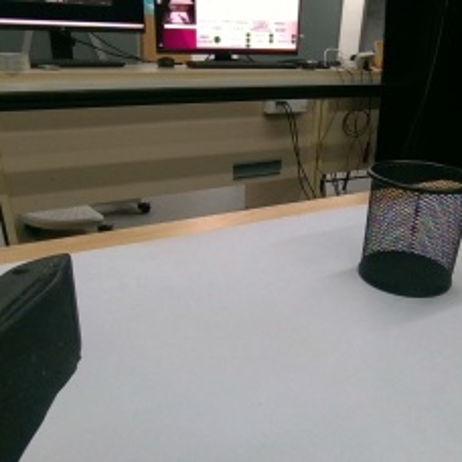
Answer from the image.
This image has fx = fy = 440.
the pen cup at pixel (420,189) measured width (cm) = 7.3
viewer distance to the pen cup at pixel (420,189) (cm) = 33.2
